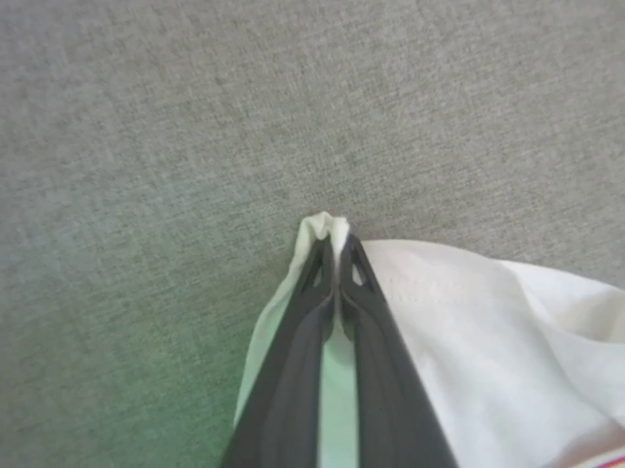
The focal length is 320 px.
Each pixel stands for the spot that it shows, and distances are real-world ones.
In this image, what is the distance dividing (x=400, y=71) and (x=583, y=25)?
75mm

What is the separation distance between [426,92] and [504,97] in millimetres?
30

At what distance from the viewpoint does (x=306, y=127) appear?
0.338 feet

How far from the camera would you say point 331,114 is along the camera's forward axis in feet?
0.34

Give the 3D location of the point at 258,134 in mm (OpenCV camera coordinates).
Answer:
(-17, -32, 102)

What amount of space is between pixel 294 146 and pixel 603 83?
11.8 cm

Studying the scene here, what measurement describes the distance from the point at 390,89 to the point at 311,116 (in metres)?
0.03

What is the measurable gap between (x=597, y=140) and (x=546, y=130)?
0.83 inches

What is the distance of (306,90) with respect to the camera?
0.10 meters

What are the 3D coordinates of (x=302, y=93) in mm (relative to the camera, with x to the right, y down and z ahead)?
(-3, -46, 102)

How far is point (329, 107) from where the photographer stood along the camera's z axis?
103mm

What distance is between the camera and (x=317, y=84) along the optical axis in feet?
0.33

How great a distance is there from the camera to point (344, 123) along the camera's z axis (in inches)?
4.05

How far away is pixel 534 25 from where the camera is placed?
10.5cm

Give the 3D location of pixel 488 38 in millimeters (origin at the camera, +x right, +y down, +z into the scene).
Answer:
(61, -68, 105)

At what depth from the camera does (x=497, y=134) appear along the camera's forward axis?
0.11 meters

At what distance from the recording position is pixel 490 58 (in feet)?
0.35
